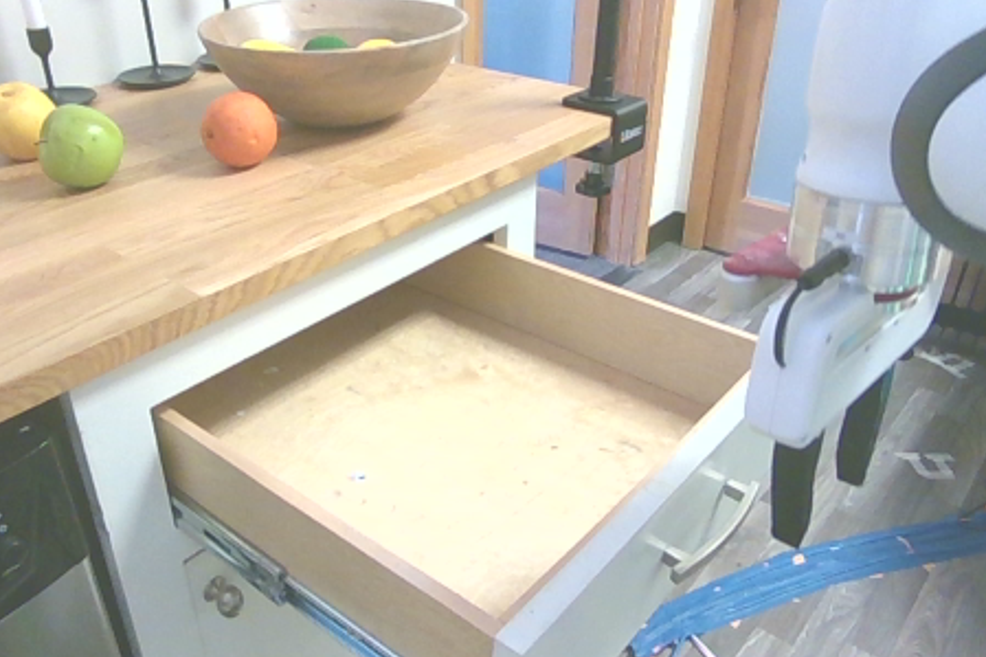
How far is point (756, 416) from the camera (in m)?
0.46
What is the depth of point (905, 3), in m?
0.40
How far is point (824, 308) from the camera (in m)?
0.43
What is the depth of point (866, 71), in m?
0.42
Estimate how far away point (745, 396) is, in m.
0.46
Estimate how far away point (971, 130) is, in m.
0.32
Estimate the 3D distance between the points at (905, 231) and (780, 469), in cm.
15.4
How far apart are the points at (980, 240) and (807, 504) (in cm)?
21.4
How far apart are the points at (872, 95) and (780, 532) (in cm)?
26.5
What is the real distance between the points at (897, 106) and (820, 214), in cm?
6.6
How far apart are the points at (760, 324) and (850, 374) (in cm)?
6.9
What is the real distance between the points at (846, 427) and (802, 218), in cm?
17.7
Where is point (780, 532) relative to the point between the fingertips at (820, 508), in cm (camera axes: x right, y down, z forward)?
-3.8, 0.8, -3.0
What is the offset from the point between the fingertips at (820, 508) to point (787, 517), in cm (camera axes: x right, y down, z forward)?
-3.7, -0.4, -3.9
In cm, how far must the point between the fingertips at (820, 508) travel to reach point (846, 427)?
5.8
